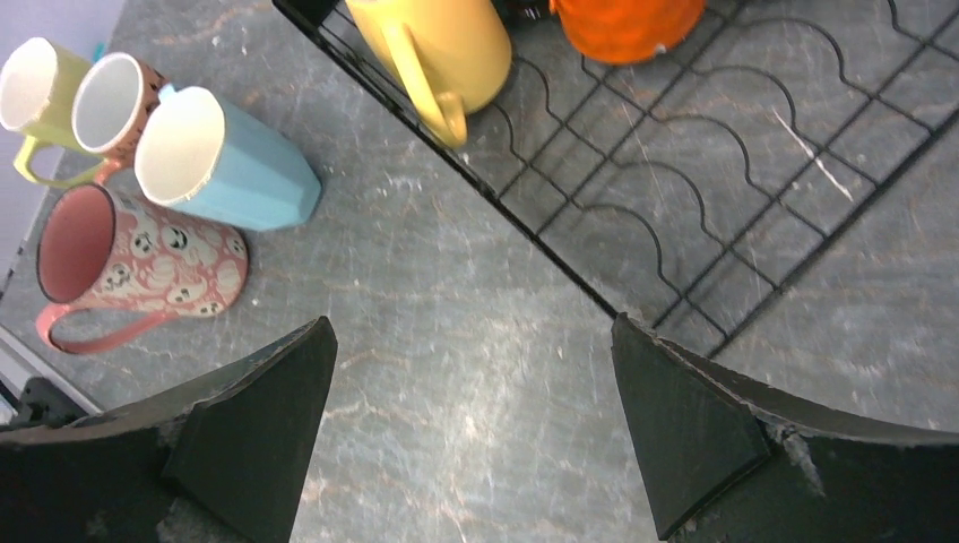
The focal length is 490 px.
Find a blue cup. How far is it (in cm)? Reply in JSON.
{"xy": [221, 170], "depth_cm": 31.1}
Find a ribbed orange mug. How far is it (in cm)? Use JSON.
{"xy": [621, 31], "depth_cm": 27.8}
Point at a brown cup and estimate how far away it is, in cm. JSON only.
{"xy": [114, 102], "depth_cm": 38.6}
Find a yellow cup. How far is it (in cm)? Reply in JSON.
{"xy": [41, 74], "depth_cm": 40.3}
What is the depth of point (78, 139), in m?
0.383
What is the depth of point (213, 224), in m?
0.407
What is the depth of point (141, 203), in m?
0.351
